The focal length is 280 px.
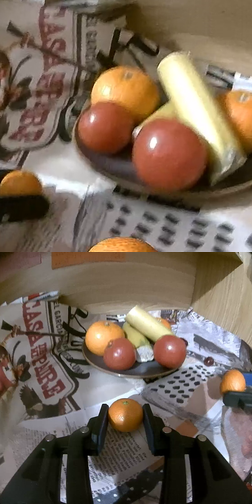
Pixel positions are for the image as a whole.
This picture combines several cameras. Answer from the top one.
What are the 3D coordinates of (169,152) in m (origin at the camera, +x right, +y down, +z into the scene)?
(0.027, 0.016, 0.169)

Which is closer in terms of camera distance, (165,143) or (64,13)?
(165,143)

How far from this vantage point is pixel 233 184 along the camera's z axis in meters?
0.188

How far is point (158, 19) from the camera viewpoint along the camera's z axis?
1.349 feet

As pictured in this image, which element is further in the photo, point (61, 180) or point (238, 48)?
point (238, 48)

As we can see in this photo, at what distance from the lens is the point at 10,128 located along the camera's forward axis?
1.062ft

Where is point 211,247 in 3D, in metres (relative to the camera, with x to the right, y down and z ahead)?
(0.055, 0.075, 0.160)

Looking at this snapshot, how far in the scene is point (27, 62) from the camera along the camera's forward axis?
0.383 metres

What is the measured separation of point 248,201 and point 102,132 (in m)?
0.127

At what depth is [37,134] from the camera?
30.9cm

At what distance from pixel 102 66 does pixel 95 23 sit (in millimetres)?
59

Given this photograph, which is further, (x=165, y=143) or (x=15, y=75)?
(x=15, y=75)

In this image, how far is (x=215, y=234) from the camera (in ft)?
0.557

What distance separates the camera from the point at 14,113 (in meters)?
0.348

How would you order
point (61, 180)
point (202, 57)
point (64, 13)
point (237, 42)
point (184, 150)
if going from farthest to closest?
1. point (202, 57)
2. point (237, 42)
3. point (64, 13)
4. point (61, 180)
5. point (184, 150)

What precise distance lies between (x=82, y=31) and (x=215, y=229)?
28.0 centimetres

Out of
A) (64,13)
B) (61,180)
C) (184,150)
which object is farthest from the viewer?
(64,13)

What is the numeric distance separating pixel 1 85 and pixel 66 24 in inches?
4.97

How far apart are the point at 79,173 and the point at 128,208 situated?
0.199 feet

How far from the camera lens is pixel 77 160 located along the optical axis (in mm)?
256

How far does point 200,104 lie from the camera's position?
20.5 cm

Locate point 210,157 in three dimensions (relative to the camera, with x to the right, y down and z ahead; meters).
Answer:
(0.058, 0.020, 0.187)

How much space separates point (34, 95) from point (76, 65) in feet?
0.239
